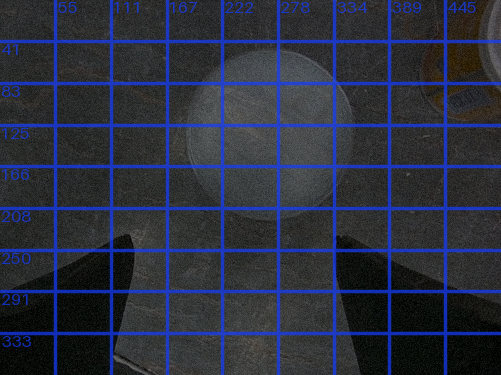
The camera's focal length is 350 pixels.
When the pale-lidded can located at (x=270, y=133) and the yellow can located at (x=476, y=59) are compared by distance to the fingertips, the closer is the pale-lidded can.
